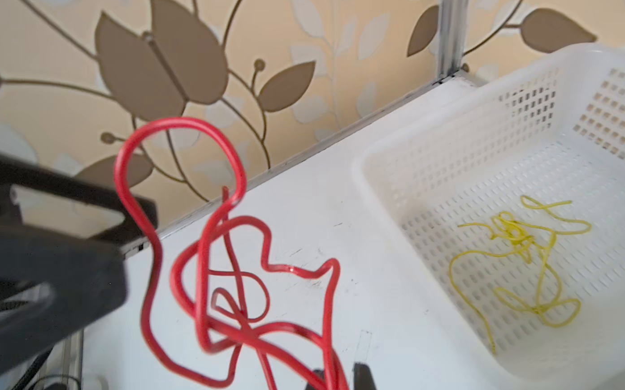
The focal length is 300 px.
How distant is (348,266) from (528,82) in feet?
1.003

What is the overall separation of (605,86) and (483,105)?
15.6cm

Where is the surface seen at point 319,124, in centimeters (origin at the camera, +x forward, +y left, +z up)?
(58.4, -1.8, 12.4)

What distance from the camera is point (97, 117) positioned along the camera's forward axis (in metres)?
0.429

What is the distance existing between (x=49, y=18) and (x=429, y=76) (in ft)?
1.947

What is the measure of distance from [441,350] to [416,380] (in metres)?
0.038

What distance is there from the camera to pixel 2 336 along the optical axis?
73 millimetres

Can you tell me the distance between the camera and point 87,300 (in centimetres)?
8.1

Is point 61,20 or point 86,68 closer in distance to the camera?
point 61,20

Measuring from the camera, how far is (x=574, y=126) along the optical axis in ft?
1.261

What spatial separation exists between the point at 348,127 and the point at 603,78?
15.23 inches

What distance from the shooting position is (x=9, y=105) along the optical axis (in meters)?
0.387

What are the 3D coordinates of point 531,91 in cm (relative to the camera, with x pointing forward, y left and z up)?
(36.1, -27.4, 12.1)

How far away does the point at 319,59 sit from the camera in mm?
508

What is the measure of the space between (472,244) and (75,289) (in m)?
0.360

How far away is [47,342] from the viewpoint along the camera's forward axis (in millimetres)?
78

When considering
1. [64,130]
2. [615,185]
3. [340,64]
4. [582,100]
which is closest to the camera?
[615,185]

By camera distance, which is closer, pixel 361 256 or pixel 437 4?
pixel 361 256

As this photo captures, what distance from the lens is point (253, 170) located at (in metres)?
0.581

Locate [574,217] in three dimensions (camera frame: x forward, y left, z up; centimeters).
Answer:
(32.6, -30.6, -2.5)

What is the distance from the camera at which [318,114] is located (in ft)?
1.865

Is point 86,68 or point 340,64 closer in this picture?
point 86,68

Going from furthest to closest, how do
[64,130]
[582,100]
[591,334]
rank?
[64,130] > [582,100] > [591,334]
